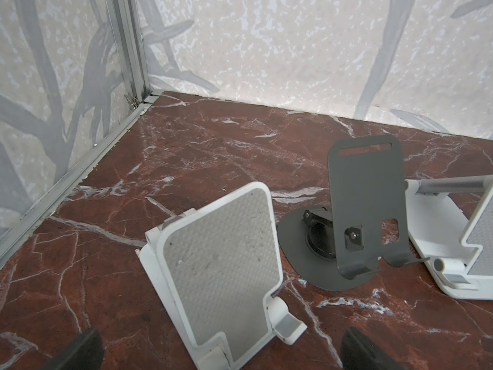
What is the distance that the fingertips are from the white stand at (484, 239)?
8.2 inches

